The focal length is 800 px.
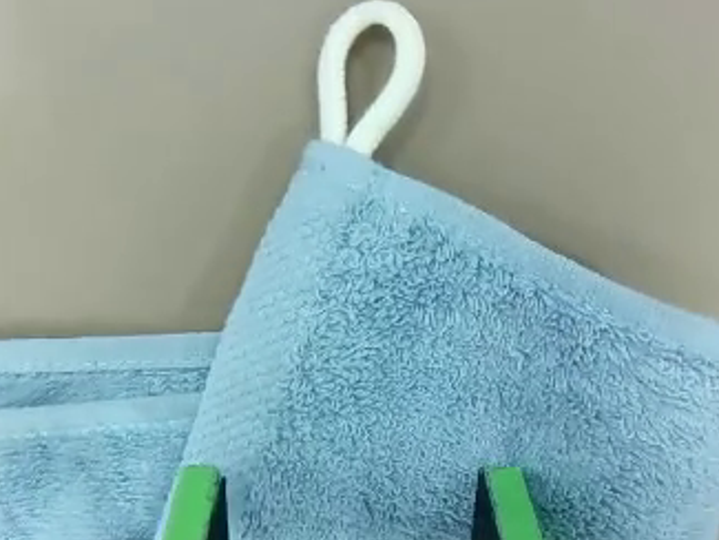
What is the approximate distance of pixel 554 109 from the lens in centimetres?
16.4

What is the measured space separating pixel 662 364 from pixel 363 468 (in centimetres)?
6.2

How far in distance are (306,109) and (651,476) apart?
0.103 metres

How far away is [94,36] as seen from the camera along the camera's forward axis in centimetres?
15.4

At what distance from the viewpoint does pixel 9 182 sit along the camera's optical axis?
160 millimetres

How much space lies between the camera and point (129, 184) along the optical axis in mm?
162

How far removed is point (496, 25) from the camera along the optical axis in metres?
0.160

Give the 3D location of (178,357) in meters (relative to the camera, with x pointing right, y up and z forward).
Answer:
(-0.039, -0.019, 0.170)

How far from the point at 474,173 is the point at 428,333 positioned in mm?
39

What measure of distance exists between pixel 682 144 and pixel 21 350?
15.4 centimetres

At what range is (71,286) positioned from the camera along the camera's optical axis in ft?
0.546

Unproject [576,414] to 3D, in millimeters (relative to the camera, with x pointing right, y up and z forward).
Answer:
(42, -28, 151)

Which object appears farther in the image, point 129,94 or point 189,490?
point 129,94

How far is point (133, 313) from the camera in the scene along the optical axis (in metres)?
0.169

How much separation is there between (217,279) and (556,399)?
74mm

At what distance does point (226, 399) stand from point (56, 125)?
6.7cm

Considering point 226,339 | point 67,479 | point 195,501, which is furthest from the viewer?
point 67,479

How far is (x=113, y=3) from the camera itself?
0.153 metres

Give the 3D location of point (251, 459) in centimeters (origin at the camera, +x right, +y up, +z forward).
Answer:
(-2.1, -3.7, 15.3)

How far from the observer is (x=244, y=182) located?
0.537 feet

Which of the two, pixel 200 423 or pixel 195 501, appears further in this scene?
pixel 200 423

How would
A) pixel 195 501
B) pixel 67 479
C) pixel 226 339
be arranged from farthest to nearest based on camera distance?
1. pixel 67 479
2. pixel 226 339
3. pixel 195 501
